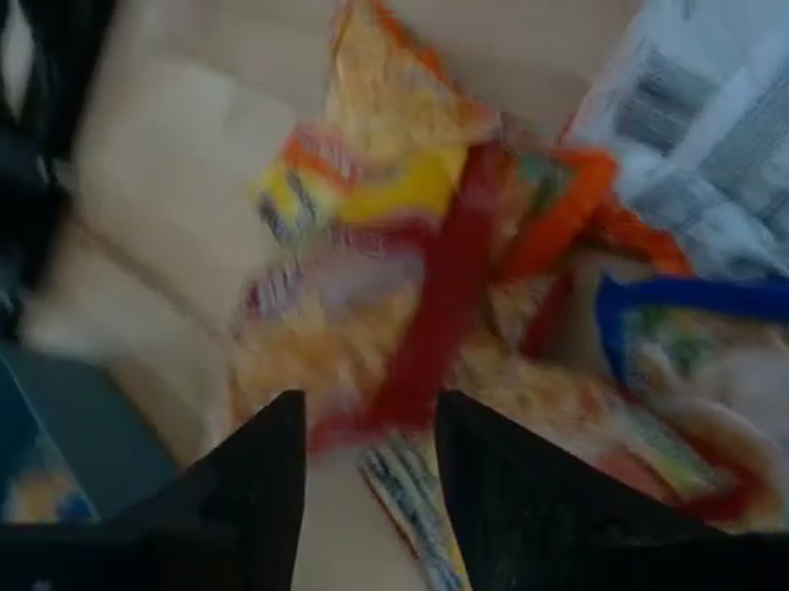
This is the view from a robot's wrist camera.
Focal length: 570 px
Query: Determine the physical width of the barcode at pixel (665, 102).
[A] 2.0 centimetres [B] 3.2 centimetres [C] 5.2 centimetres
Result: A
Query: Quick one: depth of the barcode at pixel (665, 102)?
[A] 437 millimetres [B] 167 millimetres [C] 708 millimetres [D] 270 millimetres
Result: B
